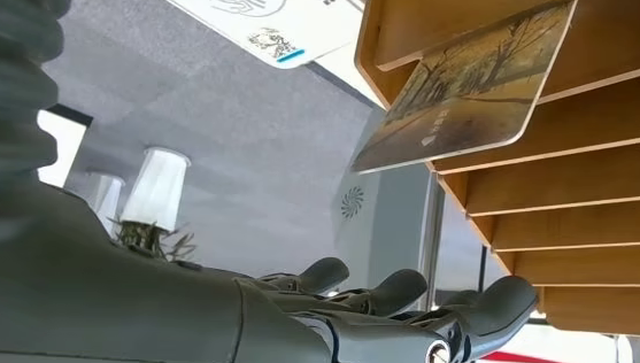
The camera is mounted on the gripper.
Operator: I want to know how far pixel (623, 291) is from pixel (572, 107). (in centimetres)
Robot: It's about 10.4 centimetres.
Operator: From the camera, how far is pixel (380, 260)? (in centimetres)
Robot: 130.1 centimetres.
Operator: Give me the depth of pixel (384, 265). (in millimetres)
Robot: It's roughly 1306 millimetres from the lens.
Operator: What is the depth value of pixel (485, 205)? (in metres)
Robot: I'd estimate 0.203 metres.
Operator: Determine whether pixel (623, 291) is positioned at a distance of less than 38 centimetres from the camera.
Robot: yes
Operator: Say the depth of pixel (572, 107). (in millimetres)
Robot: Looks like 161 millimetres.
